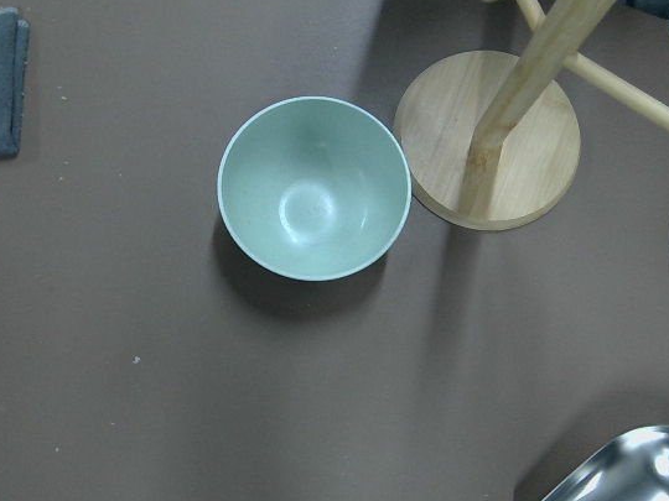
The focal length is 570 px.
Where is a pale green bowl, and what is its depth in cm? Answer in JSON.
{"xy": [315, 176], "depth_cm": 44.4}
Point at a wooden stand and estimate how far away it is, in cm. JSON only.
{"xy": [486, 126], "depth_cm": 42.4}
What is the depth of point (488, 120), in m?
0.42
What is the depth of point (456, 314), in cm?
43.8
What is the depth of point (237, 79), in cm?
46.9
